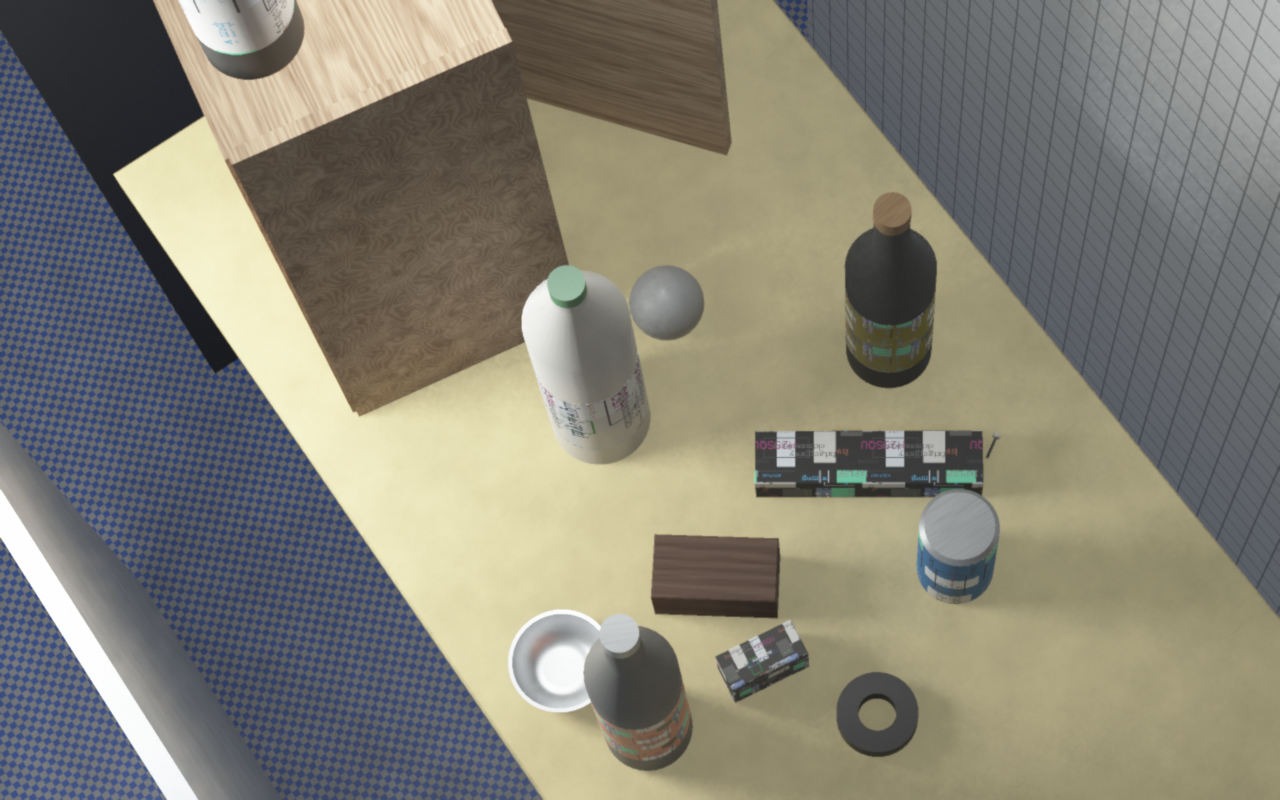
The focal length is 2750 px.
straight-line distance the surface at (x=1265, y=398) to the block at (x=715, y=576): 0.64 m
the surface at (x=1056, y=522) range from camera: 2.37 m
d(the bottle at (x=890, y=297), the surface at (x=928, y=457)): 0.18 m
